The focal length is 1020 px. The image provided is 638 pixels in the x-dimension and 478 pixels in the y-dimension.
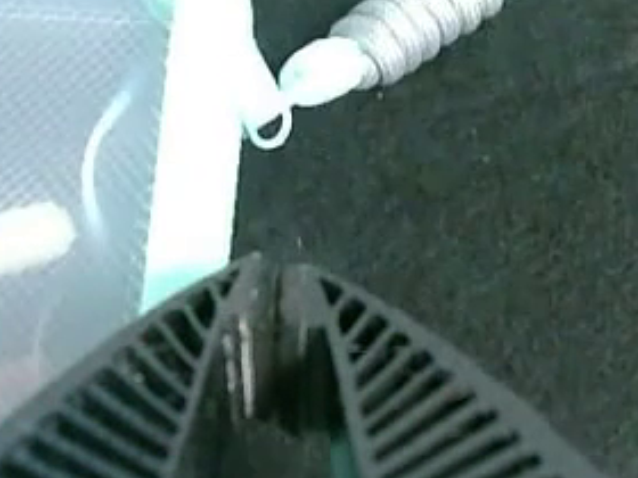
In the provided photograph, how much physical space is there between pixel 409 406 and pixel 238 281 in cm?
3.6

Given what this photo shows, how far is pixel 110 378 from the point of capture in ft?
0.374

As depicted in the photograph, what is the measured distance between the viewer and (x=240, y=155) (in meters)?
0.201

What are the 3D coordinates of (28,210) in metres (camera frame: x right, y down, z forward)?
(-0.055, -0.006, 0.198)

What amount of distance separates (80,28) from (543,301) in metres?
0.109

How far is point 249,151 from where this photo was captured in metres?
0.202

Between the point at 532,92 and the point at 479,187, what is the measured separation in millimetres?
24

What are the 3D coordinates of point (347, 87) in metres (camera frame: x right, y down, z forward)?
(0.006, -0.029, 0.198)

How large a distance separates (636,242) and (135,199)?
0.094 metres

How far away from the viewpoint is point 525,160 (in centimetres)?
19.7

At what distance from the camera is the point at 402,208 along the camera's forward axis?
0.639ft

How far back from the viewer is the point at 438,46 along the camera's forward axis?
0.667 ft

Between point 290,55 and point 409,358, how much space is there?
0.358 ft

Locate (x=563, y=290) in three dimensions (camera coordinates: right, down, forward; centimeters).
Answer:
(4.4, 0.9, 18.6)

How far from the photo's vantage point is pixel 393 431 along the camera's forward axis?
0.338 ft

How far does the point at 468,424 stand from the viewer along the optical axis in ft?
0.342

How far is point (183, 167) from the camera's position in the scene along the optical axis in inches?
7.11

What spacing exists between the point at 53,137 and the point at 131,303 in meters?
0.042
